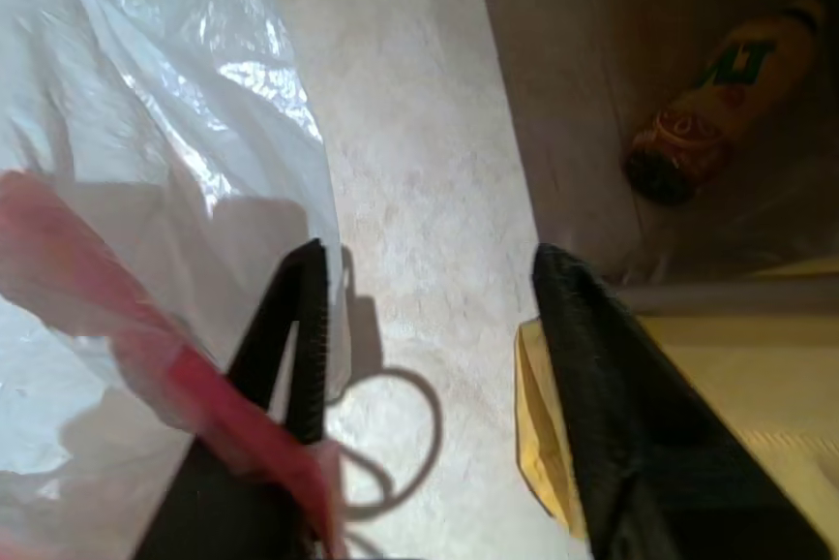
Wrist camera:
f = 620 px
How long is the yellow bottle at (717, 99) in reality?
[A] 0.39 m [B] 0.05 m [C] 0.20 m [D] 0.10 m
C
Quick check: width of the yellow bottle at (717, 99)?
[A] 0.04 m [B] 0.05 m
B
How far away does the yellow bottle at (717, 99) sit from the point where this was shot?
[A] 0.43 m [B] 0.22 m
A
